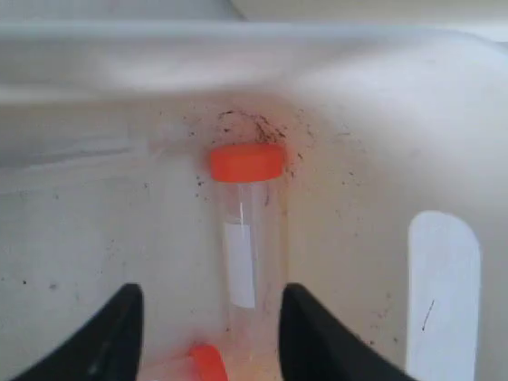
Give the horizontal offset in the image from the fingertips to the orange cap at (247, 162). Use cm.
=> 1.6 centimetres right.
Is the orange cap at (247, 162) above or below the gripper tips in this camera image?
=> In the camera image, the orange cap at (247, 162) is above the gripper tips.
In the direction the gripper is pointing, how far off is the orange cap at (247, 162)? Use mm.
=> Still 95 millimetres.
